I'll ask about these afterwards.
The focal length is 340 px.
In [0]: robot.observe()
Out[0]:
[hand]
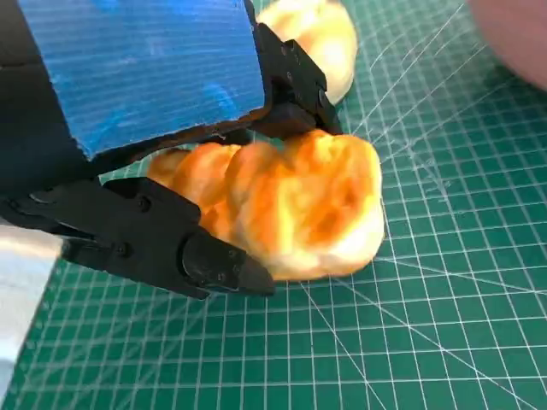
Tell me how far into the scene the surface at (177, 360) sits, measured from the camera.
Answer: 14.6 cm.
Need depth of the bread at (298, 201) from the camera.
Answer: 10.8 cm.
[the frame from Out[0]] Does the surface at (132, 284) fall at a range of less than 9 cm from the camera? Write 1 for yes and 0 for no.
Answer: 0
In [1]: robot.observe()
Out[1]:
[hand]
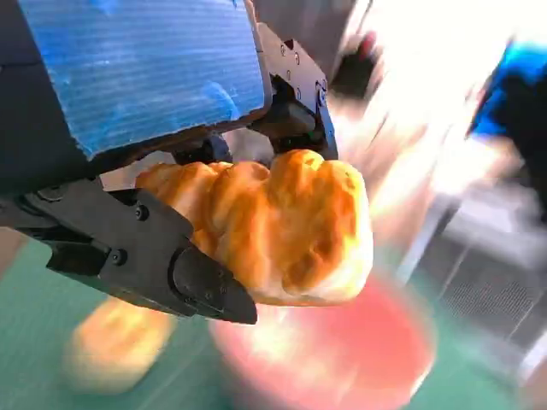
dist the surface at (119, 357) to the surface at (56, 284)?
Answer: 13.1 cm.
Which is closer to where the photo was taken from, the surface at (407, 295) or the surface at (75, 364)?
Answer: The surface at (75, 364).
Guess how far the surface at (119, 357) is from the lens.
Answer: 29.1 cm.
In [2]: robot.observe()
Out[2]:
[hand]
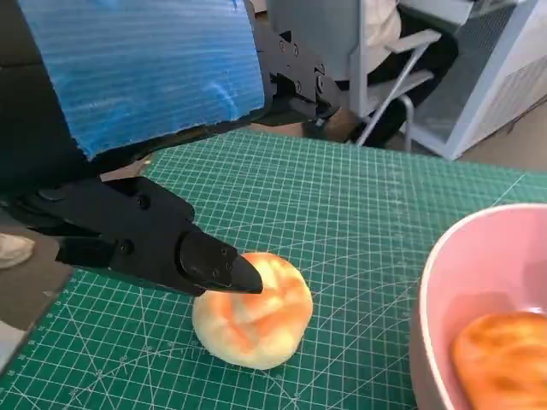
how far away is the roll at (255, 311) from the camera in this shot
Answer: 20.0 cm.
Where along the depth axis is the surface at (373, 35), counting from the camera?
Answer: 81.0 cm.
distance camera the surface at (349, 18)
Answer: 76.6 cm.
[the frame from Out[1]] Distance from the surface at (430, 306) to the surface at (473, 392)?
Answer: 13.4 cm.
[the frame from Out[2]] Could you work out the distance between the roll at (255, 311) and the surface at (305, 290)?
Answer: 3.9 cm.
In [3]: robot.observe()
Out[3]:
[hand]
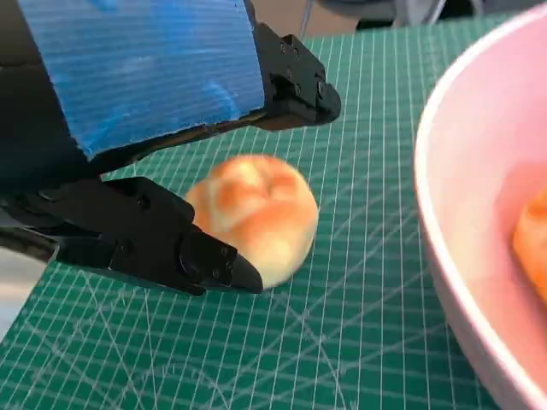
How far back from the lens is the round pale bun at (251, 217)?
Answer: 16.4 cm.
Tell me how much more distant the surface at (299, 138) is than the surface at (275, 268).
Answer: 8.5 cm.
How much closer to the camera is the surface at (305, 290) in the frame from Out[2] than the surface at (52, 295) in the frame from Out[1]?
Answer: 12.8 cm.
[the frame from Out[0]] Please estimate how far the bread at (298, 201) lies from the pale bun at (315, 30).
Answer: 12.1 cm.
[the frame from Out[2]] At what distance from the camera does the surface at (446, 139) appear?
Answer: 128.0 cm.
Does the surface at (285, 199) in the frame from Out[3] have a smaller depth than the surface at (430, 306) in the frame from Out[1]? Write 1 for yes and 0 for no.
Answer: 1
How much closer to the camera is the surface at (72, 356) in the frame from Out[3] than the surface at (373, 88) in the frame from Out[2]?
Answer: 82.5 cm.
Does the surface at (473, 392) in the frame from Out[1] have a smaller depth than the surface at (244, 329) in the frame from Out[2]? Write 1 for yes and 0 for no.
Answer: 0
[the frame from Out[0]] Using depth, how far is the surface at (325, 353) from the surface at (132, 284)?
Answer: 10.3 cm.
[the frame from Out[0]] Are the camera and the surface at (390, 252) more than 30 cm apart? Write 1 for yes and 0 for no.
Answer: 0
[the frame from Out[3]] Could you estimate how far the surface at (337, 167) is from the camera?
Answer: 23.0 cm.
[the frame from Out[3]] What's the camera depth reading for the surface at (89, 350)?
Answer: 18.9 cm.
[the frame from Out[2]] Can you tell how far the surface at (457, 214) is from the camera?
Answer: 32.5 cm.
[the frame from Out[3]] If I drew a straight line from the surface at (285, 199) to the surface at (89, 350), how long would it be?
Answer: 14.2 cm.
